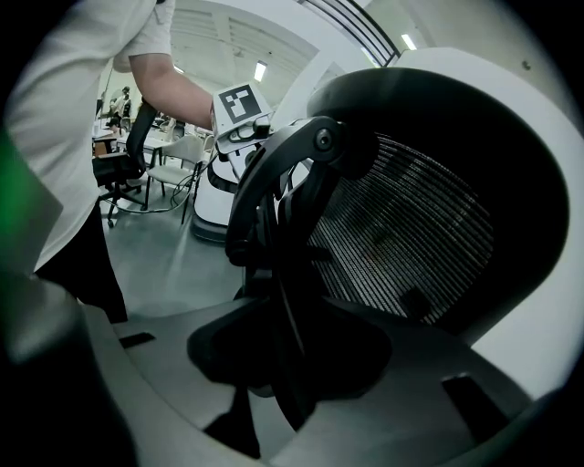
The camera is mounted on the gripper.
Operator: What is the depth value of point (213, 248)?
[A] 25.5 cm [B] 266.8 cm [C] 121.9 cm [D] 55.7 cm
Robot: [C]
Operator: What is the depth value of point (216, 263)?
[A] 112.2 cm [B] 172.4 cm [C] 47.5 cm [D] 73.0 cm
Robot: [A]
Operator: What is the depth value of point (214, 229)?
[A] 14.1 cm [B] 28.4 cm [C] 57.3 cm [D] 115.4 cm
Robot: [D]
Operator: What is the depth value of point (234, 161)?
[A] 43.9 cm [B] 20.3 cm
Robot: [B]
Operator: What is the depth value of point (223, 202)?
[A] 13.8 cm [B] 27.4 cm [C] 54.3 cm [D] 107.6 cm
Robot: [D]
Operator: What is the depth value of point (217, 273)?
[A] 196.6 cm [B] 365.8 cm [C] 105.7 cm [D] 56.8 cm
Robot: [C]
